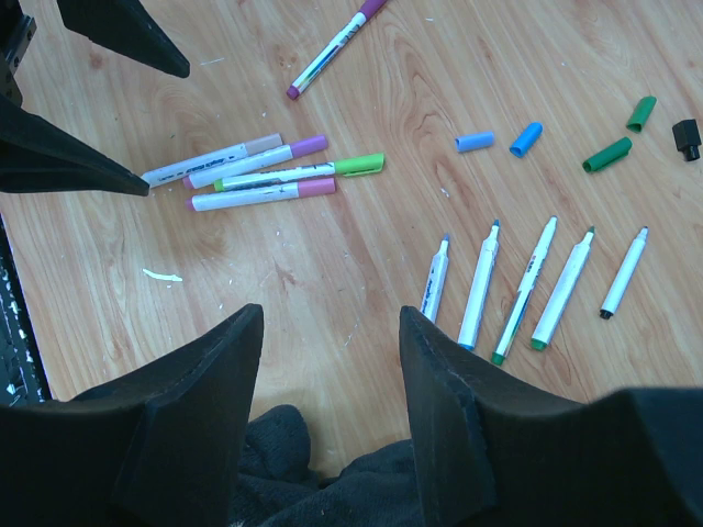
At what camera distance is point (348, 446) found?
323 mm

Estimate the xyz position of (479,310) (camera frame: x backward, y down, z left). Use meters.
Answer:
(-0.330, 0.038, -0.101)

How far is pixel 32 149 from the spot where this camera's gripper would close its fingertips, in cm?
17.1

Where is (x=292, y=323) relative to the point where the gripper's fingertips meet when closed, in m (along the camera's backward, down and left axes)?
(-0.190, 0.030, 0.038)

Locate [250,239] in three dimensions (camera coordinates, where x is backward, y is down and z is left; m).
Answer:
(-0.351, -0.017, 0.080)

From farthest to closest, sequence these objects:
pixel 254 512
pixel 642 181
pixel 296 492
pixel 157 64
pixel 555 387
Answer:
1. pixel 642 181
2. pixel 555 387
3. pixel 157 64
4. pixel 296 492
5. pixel 254 512

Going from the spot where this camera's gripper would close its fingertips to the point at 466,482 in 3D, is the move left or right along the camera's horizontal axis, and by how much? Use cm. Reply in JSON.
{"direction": "right", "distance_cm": 2.5}

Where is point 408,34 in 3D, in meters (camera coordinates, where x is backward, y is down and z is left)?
(-0.384, -0.205, -0.054)

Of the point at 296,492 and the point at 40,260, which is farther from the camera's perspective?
the point at 40,260

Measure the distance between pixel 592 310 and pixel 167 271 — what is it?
344 millimetres

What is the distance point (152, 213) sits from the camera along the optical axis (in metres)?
0.355

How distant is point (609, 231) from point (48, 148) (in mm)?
391

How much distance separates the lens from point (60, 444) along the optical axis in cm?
4.7

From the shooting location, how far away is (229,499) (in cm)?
10.8

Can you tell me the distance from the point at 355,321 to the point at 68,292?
234 mm

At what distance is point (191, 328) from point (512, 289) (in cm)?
25.8

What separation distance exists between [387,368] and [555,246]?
0.170 metres

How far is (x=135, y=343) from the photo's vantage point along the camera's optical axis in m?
0.336

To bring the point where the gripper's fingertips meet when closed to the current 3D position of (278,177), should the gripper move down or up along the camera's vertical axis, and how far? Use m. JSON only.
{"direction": "up", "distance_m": 0.088}

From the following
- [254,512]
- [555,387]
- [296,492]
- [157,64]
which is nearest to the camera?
[254,512]

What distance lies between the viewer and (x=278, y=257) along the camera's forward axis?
348 mm

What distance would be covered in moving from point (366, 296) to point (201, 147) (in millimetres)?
190

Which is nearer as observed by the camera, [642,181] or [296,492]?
[296,492]

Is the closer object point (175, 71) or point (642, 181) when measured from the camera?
point (175, 71)

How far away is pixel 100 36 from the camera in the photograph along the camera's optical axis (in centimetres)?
26.8

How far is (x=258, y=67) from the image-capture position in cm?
37.9

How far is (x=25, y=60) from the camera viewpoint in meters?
0.381
